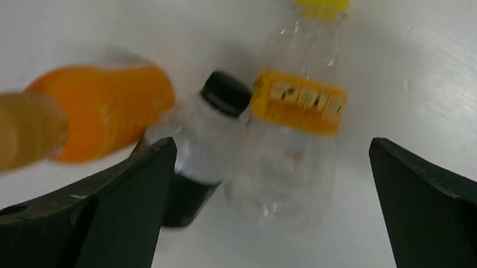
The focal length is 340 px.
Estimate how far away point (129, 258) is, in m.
0.10
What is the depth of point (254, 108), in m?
0.20
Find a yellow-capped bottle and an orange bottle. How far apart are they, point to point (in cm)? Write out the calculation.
Yellow-capped bottle: at (280, 187), depth ≈ 20.1 cm
Orange bottle: at (80, 113), depth ≈ 18.8 cm
Offset in the image plane ≈ 12.0 cm
Depth offset = 20.1 - 18.8 = 1.3 cm
Straight-line distance = √(offset in the image plane² + depth offset²) = √(12.0² + 1.3²) = 12.1 cm
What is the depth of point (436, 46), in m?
0.21
